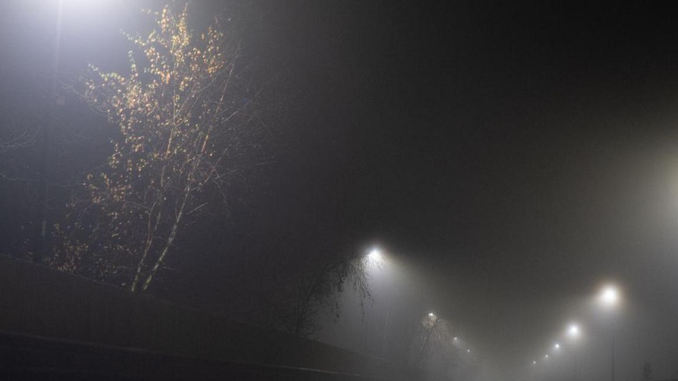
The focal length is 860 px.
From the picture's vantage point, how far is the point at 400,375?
60.3 metres

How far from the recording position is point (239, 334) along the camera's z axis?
2430 cm

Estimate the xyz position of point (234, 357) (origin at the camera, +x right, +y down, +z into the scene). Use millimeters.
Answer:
(-2794, 4525, 23836)

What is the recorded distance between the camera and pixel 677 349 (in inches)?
1846

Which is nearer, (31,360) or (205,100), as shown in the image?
(31,360)

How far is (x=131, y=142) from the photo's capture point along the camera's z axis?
1871 centimetres

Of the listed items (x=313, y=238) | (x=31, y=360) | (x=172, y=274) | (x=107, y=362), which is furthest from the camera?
(x=313, y=238)

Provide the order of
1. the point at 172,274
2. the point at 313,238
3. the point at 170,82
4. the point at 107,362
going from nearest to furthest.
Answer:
the point at 107,362 → the point at 170,82 → the point at 172,274 → the point at 313,238

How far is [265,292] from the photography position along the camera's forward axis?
31535 millimetres

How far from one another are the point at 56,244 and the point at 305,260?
13.9 metres

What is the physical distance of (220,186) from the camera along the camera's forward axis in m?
19.6

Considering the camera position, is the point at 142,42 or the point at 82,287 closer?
the point at 82,287

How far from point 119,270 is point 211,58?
17.5ft

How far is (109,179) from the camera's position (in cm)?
1875

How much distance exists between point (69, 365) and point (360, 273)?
20035mm

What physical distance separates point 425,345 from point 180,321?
194ft

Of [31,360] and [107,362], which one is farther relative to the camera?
[107,362]

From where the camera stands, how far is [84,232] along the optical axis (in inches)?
776

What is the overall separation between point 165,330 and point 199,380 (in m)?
2.20

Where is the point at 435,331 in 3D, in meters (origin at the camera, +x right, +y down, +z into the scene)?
(8.91, 13.10, 79.21)

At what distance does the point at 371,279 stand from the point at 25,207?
78.2ft

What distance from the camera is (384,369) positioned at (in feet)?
173

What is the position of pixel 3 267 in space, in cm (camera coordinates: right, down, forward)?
(-477, 111, 1307)
